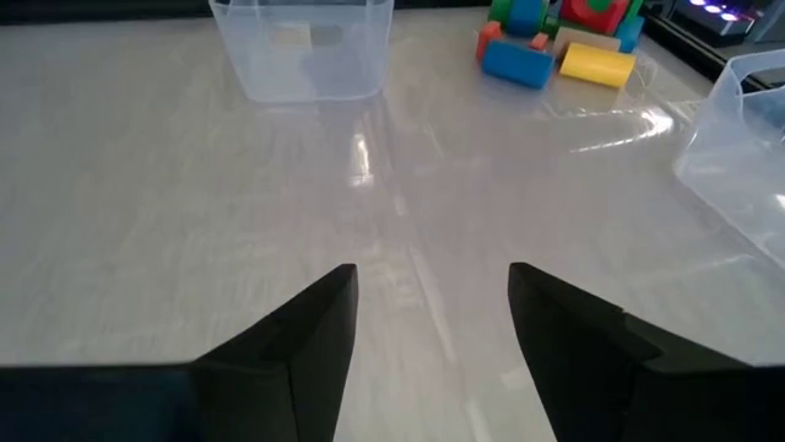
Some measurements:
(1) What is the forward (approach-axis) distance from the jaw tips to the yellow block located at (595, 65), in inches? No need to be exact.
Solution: ~12 in.
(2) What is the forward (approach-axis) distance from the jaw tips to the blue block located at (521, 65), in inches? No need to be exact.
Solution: ~12 in.
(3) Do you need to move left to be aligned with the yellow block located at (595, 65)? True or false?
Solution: False.
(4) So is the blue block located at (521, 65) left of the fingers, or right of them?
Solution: Right.
